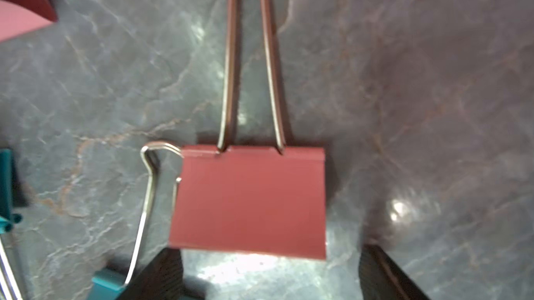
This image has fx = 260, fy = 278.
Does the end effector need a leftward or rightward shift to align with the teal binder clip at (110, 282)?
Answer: left
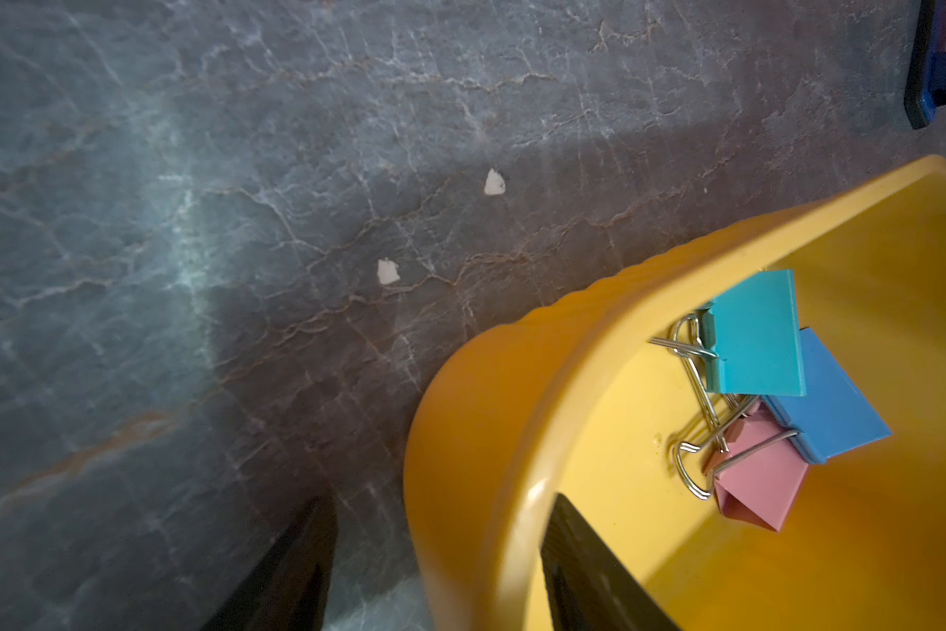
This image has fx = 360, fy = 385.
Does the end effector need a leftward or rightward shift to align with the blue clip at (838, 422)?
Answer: right
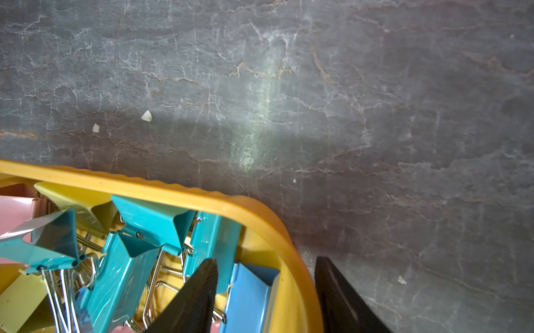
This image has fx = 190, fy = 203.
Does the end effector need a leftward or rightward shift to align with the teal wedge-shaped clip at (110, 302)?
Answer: left
